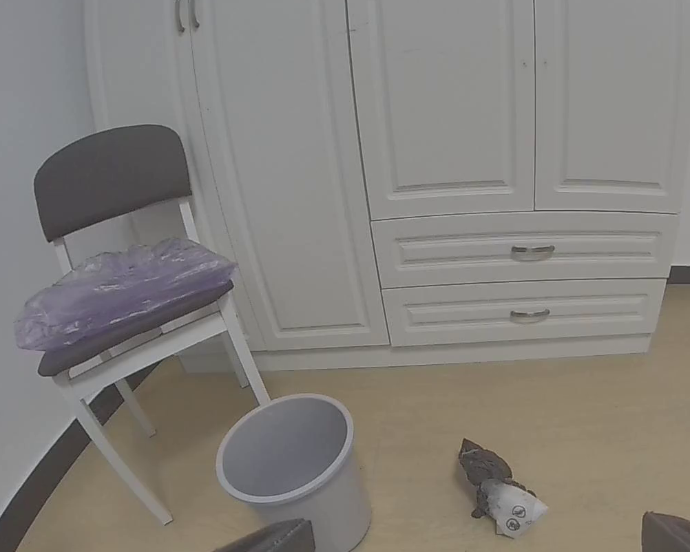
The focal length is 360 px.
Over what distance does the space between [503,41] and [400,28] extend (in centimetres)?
22.0

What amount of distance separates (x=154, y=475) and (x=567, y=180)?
4.188 feet

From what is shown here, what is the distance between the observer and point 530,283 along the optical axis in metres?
0.83

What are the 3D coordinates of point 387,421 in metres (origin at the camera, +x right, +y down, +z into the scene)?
(0.093, 0.358, 0.844)

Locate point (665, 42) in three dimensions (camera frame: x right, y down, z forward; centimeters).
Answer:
(64.4, -58.2, 53.0)

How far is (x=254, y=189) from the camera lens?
3.137ft

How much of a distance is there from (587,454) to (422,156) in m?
0.77

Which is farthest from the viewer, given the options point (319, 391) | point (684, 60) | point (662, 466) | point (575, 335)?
point (319, 391)

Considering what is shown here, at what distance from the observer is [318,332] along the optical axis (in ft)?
3.52

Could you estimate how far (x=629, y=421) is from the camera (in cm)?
60.0

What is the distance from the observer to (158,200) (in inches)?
36.57

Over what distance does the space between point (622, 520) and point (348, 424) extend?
0.53m

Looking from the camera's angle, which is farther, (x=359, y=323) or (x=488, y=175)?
(x=359, y=323)

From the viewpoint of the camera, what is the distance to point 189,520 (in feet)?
2.27

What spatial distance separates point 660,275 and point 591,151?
396 mm

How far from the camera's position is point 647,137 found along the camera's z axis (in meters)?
0.62

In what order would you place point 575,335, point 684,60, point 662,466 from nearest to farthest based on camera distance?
1. point 662,466
2. point 684,60
3. point 575,335

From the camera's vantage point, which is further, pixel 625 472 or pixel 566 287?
pixel 566 287

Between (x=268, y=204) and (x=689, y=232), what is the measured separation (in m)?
1.62

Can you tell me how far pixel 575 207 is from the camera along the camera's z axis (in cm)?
73.4

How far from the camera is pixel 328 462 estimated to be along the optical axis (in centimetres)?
66.4

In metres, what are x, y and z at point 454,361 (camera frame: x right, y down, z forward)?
(0.316, 0.247, 0.995)
